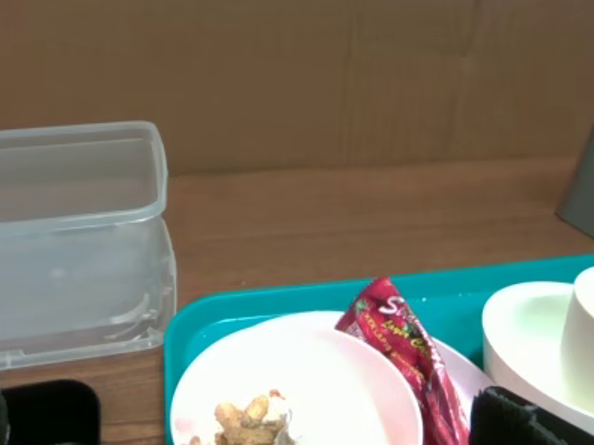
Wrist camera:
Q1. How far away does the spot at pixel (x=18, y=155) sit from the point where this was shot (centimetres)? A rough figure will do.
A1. The depth is 41 cm.

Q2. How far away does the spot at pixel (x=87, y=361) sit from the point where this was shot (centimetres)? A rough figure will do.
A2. The depth is 32 cm.

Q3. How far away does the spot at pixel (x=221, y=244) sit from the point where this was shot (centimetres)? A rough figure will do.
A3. The depth is 47 cm.

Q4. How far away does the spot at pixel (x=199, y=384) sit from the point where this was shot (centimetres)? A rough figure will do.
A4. The depth is 26 cm.

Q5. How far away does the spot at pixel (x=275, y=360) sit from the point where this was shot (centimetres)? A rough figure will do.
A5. The depth is 29 cm.

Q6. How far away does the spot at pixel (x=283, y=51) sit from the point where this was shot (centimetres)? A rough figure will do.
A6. The depth is 56 cm.

